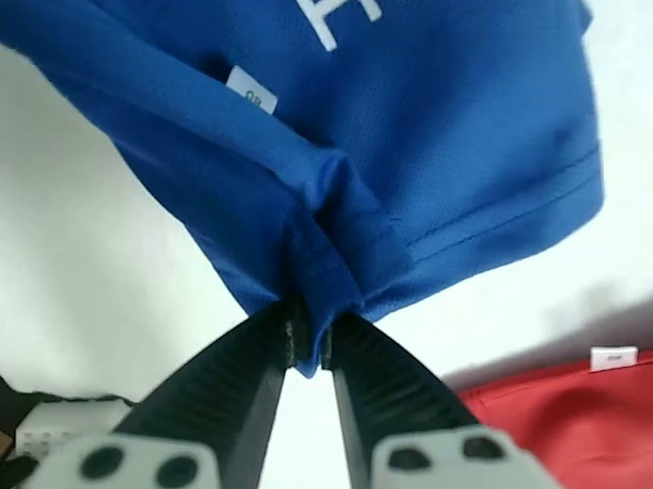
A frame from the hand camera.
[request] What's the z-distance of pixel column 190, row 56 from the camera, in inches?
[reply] About 5.6in
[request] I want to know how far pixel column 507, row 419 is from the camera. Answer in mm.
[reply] About 202mm
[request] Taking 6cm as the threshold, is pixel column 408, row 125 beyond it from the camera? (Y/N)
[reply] Y
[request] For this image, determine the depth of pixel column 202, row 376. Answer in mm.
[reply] About 96mm
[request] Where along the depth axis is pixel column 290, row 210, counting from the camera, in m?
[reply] About 0.150m
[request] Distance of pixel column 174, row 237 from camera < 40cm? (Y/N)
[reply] Y
